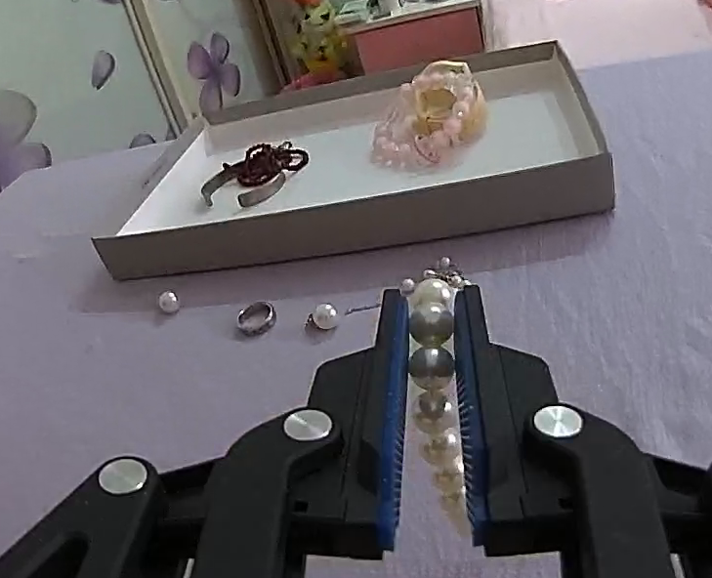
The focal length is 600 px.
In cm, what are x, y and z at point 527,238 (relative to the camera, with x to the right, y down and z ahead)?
(9.0, -2.5, 30.9)

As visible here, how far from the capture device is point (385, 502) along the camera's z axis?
0.245 ft

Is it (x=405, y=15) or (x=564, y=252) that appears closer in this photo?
(x=564, y=252)

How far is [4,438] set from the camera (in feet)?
0.974

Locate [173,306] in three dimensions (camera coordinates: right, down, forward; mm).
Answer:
(-108, 13, 349)

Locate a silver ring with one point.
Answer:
(254, 317)

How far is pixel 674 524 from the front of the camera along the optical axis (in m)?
0.067

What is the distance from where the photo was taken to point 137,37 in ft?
5.012

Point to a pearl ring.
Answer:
(322, 317)

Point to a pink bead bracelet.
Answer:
(433, 117)

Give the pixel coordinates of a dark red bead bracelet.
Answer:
(262,161)

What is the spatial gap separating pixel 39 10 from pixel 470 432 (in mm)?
1459

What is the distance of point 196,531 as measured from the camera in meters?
0.075

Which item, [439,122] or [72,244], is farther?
[72,244]

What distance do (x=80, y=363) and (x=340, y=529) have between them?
1.016 feet

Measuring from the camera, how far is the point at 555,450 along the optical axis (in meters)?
0.076

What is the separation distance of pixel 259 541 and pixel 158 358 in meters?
0.273

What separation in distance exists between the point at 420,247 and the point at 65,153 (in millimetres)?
1203

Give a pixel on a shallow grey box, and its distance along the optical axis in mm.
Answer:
(335, 229), 335 mm

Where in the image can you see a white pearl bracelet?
[433,371]

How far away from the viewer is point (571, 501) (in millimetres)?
70

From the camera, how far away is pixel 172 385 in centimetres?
30.1

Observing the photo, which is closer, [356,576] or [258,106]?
[356,576]
